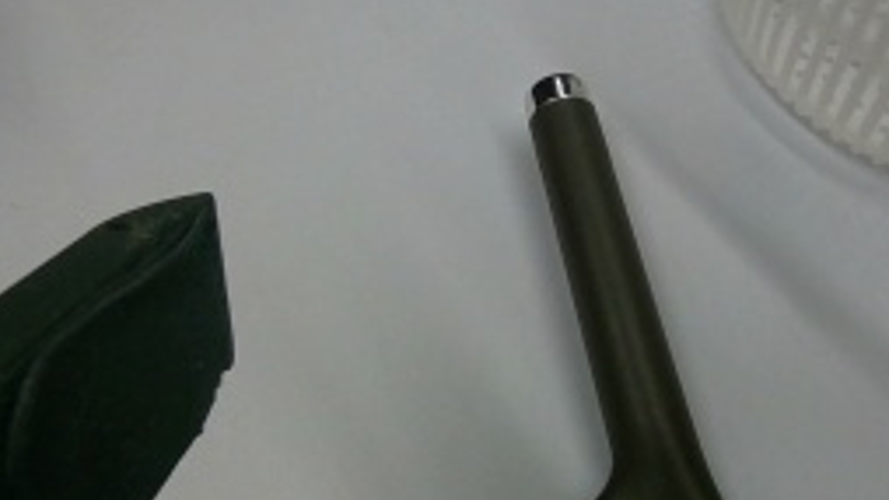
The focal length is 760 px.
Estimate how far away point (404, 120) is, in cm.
22.7
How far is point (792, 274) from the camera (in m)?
0.196
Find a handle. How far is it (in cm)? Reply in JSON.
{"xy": [642, 403], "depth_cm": 16.3}
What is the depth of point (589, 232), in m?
0.184
